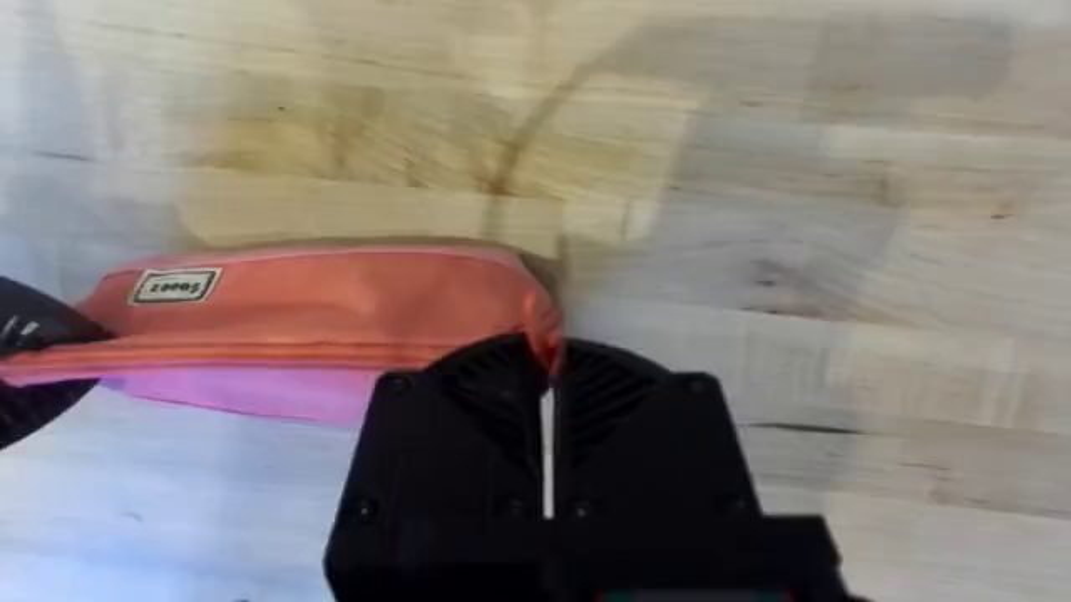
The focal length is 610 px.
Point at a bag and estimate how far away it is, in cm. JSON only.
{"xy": [317, 310], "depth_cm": 23.6}
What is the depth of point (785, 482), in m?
0.32
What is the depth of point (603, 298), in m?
0.30
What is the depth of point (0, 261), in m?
0.33
